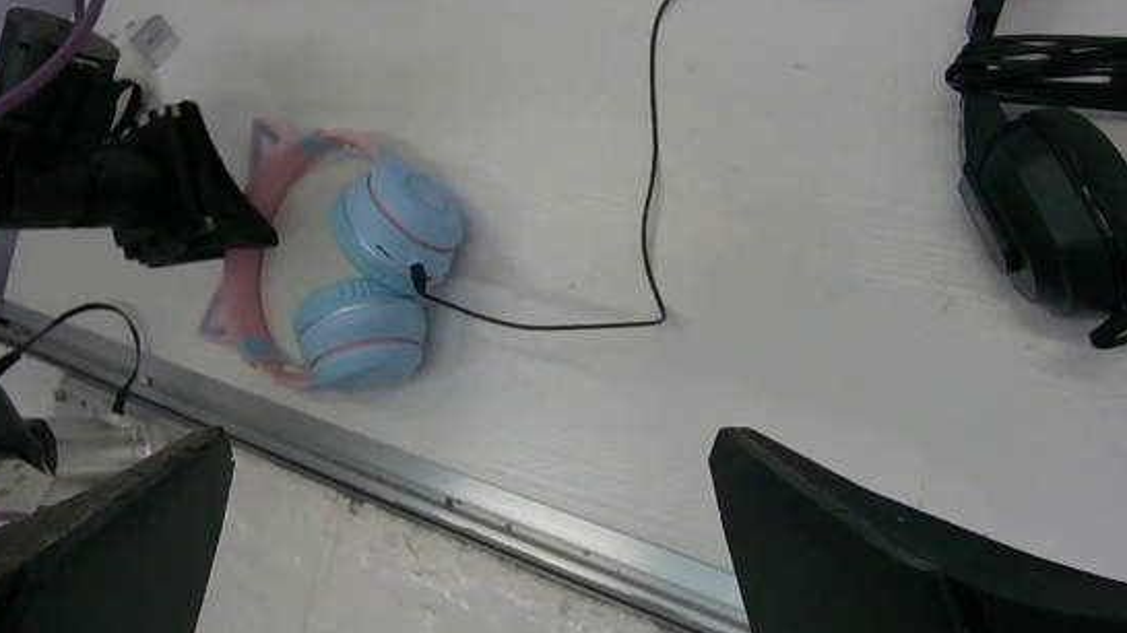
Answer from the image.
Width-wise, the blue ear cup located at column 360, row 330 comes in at 8 centimetres.
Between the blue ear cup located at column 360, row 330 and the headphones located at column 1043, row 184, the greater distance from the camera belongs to the blue ear cup.
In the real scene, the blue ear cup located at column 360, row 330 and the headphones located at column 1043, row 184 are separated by 34 centimetres, point to point.
